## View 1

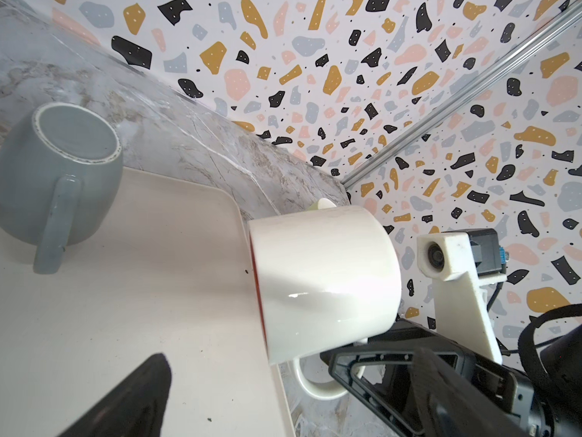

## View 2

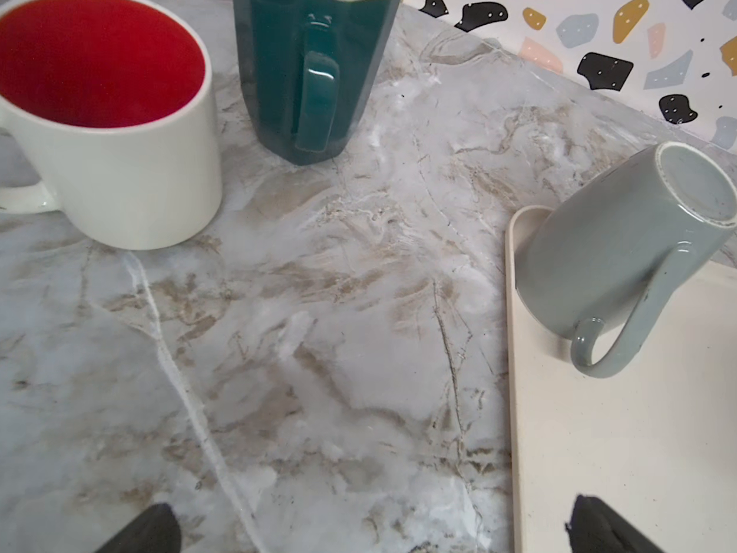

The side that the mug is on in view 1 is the left.
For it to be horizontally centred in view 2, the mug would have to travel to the left.
